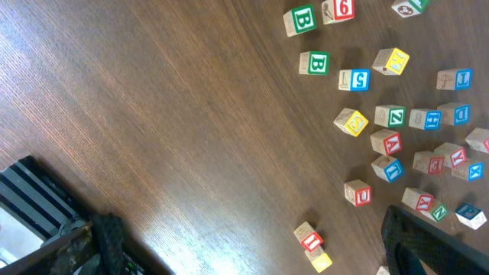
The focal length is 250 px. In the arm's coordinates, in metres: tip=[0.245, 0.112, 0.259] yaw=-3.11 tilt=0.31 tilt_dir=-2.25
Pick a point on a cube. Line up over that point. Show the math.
Cube: at (393, 58)
Going straight down, the gripper lands at: (206, 120)
Error right in the image ≈ 0.270 m
Error up in the image ≈ 0.089 m
Image right, in the arm's axes = (cos(yaw), sin(yaw)) = (cos(-3.11), sin(-3.11)) = (-1.000, -0.032)
Image up, in the arm's axes = (-sin(yaw), cos(yaw)) = (0.032, -1.000)
Move = error right × image right + error up × image up = 0.270 × (-1.000, -0.032) + 0.089 × (0.032, -1.000) = (-0.267, -0.098) m
Target = tip + move = (0.245, 0.112) + (-0.267, -0.098) = (-0.022, 0.014) m
Distance to move = √((-0.267)² + (-0.098)²) = 0.284 m
Lined up before moving (within 0.02 m)? 0.284 ≥ 0.02, so no
